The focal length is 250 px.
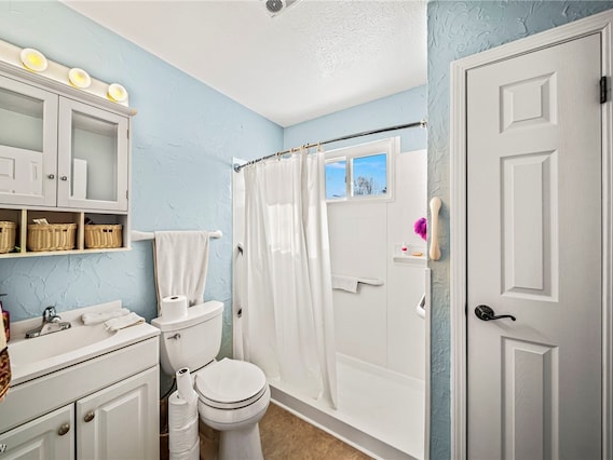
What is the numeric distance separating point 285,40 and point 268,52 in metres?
0.15

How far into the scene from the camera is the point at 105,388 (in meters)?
1.02

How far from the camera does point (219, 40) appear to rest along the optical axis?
58.0 inches

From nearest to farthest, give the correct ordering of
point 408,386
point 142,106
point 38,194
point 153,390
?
point 38,194 < point 153,390 < point 142,106 < point 408,386

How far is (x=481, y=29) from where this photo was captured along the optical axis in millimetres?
1131

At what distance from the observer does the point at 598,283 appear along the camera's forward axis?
942 mm

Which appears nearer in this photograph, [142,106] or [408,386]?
[142,106]

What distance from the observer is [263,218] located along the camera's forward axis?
6.59 ft

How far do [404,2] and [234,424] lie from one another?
90.5 inches

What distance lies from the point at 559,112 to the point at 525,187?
0.28m

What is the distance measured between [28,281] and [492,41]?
2.34m

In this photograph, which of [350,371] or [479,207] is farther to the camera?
[350,371]

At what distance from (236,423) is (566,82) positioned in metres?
2.02

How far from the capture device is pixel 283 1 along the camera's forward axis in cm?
122

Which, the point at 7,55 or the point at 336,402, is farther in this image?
the point at 336,402

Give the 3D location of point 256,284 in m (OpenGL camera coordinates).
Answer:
(-0.43, -0.45, -2.05)

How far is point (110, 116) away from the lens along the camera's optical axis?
1.22m

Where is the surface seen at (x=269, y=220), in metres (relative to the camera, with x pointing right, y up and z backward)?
(-0.31, 0.07, -1.97)

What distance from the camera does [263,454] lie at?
147 centimetres

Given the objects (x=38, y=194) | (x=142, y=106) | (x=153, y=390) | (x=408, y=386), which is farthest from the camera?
(x=408, y=386)

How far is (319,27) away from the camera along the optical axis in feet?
4.62

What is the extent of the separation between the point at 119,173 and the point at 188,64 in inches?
38.0

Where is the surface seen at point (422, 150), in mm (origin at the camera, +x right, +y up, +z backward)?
(897, 624, -2014)
